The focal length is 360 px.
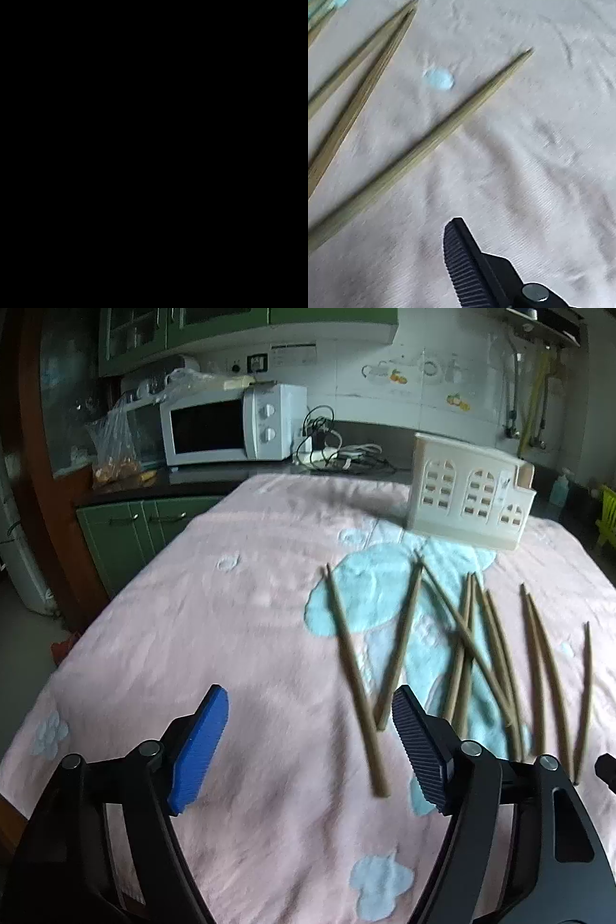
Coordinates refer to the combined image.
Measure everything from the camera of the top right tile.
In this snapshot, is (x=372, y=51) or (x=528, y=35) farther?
(x=528, y=35)

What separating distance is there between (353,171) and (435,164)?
4.3cm

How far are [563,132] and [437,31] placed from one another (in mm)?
129

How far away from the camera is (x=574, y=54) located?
29.0 cm

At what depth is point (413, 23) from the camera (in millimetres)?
274

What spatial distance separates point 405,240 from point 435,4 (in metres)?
0.230

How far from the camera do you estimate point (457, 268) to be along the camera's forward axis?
10.9 centimetres

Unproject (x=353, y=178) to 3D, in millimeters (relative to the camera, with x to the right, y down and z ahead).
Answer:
(-53, 13, 170)

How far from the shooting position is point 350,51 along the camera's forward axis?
23.7 centimetres

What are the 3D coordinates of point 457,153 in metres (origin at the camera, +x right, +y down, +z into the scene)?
(-0.002, 0.000, 0.194)

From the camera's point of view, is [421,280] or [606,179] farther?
[606,179]

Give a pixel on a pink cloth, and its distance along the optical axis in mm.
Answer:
[558,174], 199 mm

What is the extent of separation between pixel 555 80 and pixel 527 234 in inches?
5.26

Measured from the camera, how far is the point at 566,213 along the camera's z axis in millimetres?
182

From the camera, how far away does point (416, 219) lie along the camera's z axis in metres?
0.163

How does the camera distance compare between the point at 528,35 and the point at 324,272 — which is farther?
the point at 528,35

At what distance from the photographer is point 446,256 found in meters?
0.121

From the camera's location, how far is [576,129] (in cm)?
22.7
